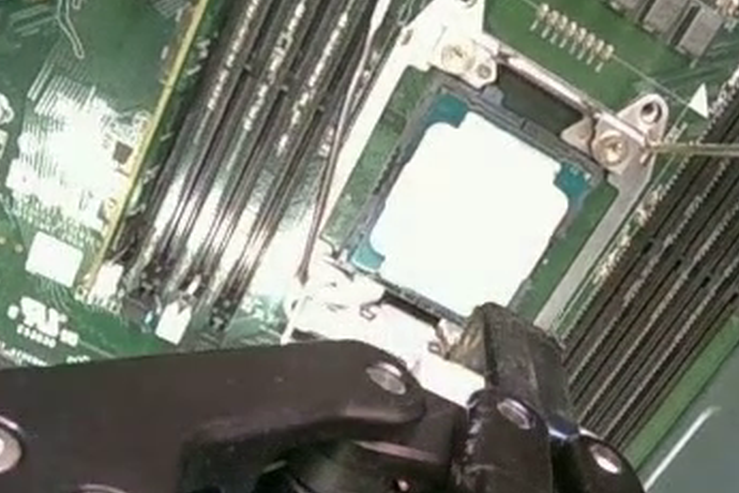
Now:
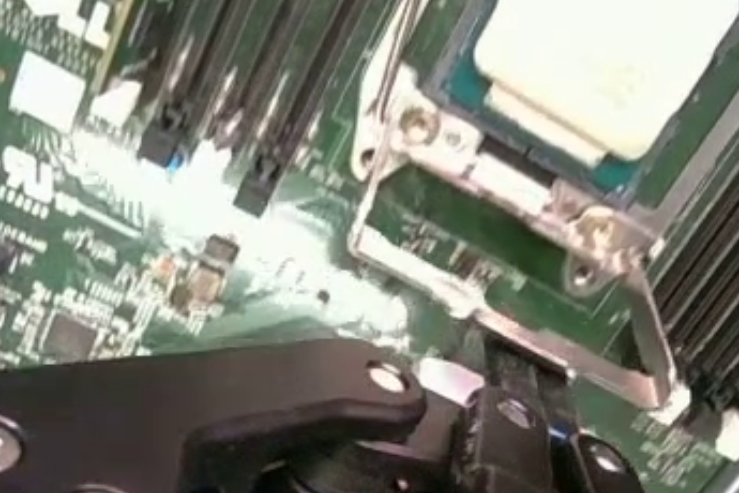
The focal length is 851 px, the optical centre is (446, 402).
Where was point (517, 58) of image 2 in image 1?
[406, 240]
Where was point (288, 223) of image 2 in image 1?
hidden
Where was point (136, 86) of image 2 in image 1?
[120, 268]
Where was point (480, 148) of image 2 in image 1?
[381, 301]
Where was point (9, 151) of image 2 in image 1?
[25, 300]
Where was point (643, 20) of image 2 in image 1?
[496, 215]
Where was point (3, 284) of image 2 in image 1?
hidden
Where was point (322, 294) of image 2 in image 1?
hidden
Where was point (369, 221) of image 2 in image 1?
hidden
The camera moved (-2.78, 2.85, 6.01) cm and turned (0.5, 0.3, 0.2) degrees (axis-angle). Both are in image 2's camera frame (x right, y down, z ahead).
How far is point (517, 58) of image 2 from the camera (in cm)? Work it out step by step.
In image 1: (406, 240)
Lens distortion: small
Corrected for the turn = (406, 240) rotated by (-0.5, -0.3, -0.2) degrees = (401, 248)
Parallax in y = 248 − 58 = 190 px
Pixels from centre = 248 − 402 = -154 px
Depth = (focal length × move down − pixels from centre × move ahead) ÷ parallax = (851 × 2.85 − (-154) × 6.01) ÷ 190 = (2425.35 − (-925.54)) ÷ 190 = 3350.89 ÷ 190 = 17.6 cm
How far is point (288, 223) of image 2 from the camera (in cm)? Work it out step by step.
In image 1: hidden, so can't triangulate
Depth by eye ≈ 19.7 cm
